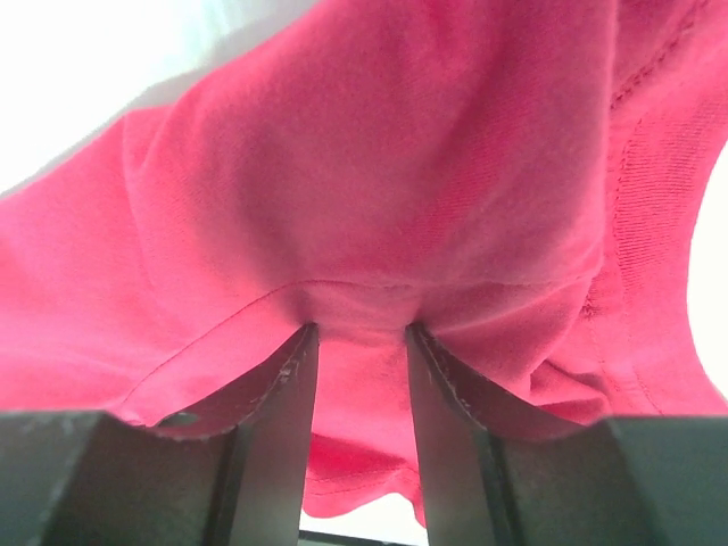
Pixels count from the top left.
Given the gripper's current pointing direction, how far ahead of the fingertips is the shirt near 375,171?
8 mm
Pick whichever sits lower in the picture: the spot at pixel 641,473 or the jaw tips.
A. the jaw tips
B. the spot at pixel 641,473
B
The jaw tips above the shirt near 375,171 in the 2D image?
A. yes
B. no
B
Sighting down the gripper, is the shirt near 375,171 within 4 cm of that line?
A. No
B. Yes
A
